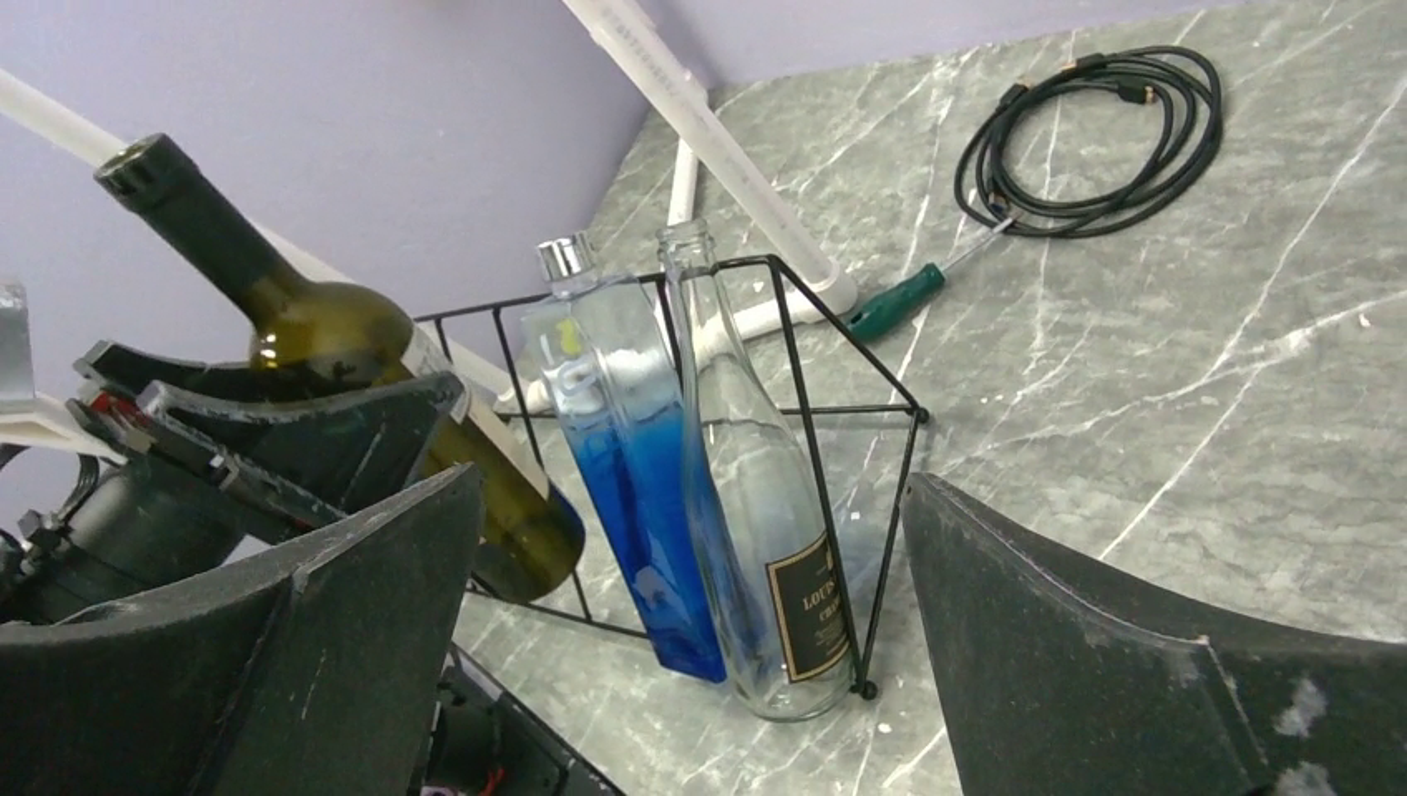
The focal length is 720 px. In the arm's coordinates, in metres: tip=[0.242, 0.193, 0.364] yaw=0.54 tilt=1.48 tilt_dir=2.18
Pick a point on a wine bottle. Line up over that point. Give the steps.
Wine bottle: pixel (339, 340)
Going straight down, the gripper lands at: (1088, 720)
Error right in the image ≈ -0.202 m
Error up in the image ≈ 0.129 m
Image right, in the arm's axes = (cos(yaw), sin(yaw)) = (cos(0.54), sin(0.54)) = (0.858, 0.514)
Image up, in the arm's axes = (-sin(yaw), cos(yaw)) = (-0.514, 0.858)
Move = error right * image right + error up * image up = -0.202 * (0.858, 0.514) + 0.129 * (-0.514, 0.858) = (-0.240, 0.007) m
New position = tip + move = (0.242, 0.193) + (-0.240, 0.007) = (0.002, 0.200) m
Length of the move = sqrt((-0.240)^2 + 0.007^2) = 0.240 m
Lined up to begin with (within 0.02 m)? 0.240 >= 0.02, so no
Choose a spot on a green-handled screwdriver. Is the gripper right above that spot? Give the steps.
Green-handled screwdriver: pixel (881, 314)
Going straight down, the gripper lands at: (1088, 720)
Error right in the image ≈ -0.068 m
Error up in the image ≈ 0.296 m
Image right, in the arm's axes = (cos(yaw), sin(yaw)) = (cos(0.54), sin(0.54)) = (0.858, 0.514)
Image up, in the arm's axes = (-sin(yaw), cos(yaw)) = (-0.514, 0.858)
Move = error right * image right + error up * image up = -0.068 * (0.858, 0.514) + 0.296 * (-0.514, 0.858) = (-0.210, 0.219) m
New position = tip + move = (0.242, 0.193) + (-0.210, 0.219) = (0.032, 0.412) m
Length of the move = sqrt((-0.210)^2 + 0.219^2) = 0.303 m
Lined up (within 0.02 m)? 0.303 >= 0.02, so no
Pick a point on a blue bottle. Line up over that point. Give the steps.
Blue bottle: pixel (598, 352)
Going straight down, the gripper lands at: (1088, 720)
Error right in the image ≈ -0.180 m
Error up in the image ≈ 0.195 m
Image right, in the arm's axes = (cos(yaw), sin(yaw)) = (cos(0.54), sin(0.54)) = (0.858, 0.514)
Image up, in the arm's axes = (-sin(yaw), cos(yaw)) = (-0.514, 0.858)
Move = error right * image right + error up * image up = -0.180 * (0.858, 0.514) + 0.195 * (-0.514, 0.858) = (-0.255, 0.075) m
New position = tip + move = (0.242, 0.193) + (-0.255, 0.075) = (-0.013, 0.268) m
Length of the move = sqrt((-0.255)^2 + 0.075^2) = 0.266 m
Lined up to begin with (within 0.02 m)? 0.266 >= 0.02, so no
